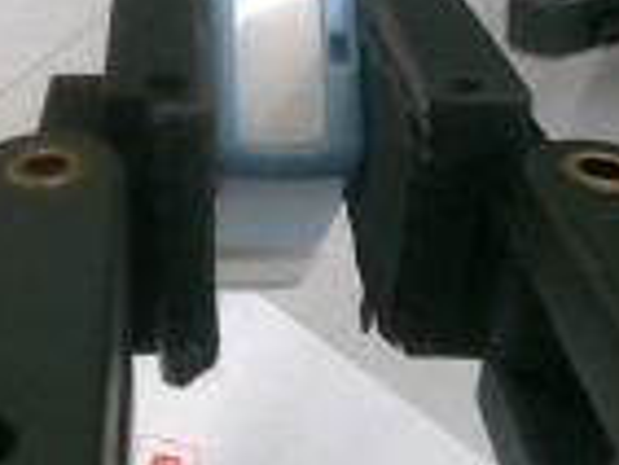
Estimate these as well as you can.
[request] What's the distance to the spot at x=6, y=318 from the camera position (m)? Round it. Answer in a sentence.
[reply] The spot at x=6, y=318 sits about 0.06 m away.
[request] How long would a straight line from the spot at x=6, y=318 to the spot at x=313, y=432 be (m)? Round it. Answer in a sentence.
[reply] It comes to 0.16 m.
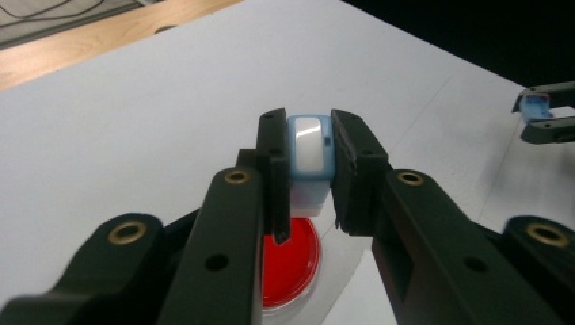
[request] What's the distance to the small blue-and-white block at x=309, y=153 from the camera position (m)? Round it. Answer in a sentence.
[reply] The small blue-and-white block at x=309, y=153 sits about 0.10 m away.
[request] How long would a straight line from the spot at x=392, y=61 to the small blue-and-white block at x=309, y=153 be (m)? Round it. Answer in a sentence.
[reply] It comes to 0.34 m.
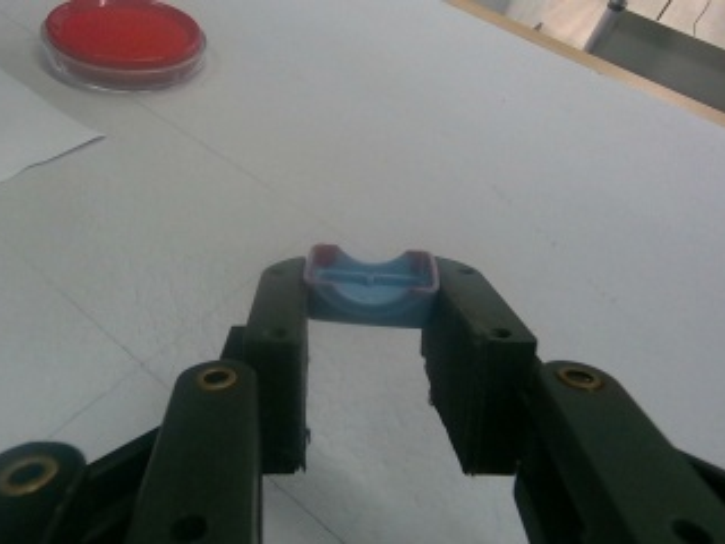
[request] What's the distance to the spot at x=526, y=191 from the camera position (m)? Round it. Answer in a sentence.
[reply] The spot at x=526, y=191 sits about 0.25 m away.
[request] How long would a straight line from the spot at x=526, y=191 to the spot at x=640, y=393 be (m)? Round it. Answer in a sentence.
[reply] It comes to 0.11 m.
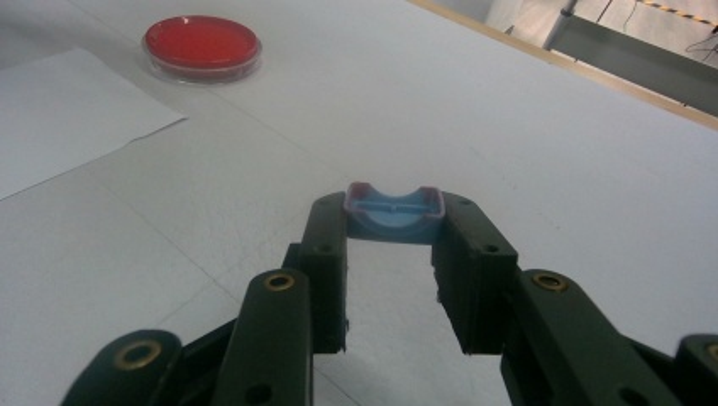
[request] What's the distance to the small blue cap at x=393, y=210 from the camera position (m)? Round it. Answer in a sentence.
[reply] The small blue cap at x=393, y=210 sits about 0.08 m away.
[request] How long would a straight line from the spot at x=229, y=308 to the small blue cap at x=393, y=210 be (m)? Round it. Answer in a sentence.
[reply] It comes to 0.09 m.
